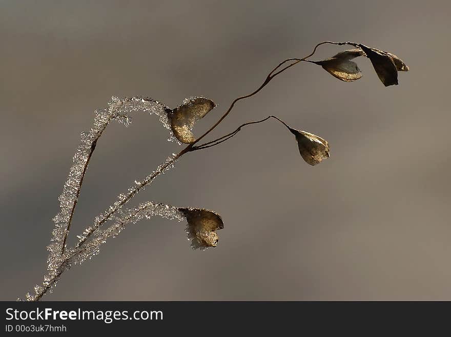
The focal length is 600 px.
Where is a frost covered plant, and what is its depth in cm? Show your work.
Location: (181, 133)
Edge pixels: (27, 293), (390, 53)
Size in pixels = √((390 - 27)² + (293 - 53)²) = 435 px
True size ≈ 7.8 cm
Depth = focal length · true size / size in pixels = 600 · 7.8 / 435 = 10.8 cm
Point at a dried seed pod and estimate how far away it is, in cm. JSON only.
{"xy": [343, 65], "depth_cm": 10.7}
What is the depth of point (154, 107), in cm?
10.8
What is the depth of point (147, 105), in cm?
10.8
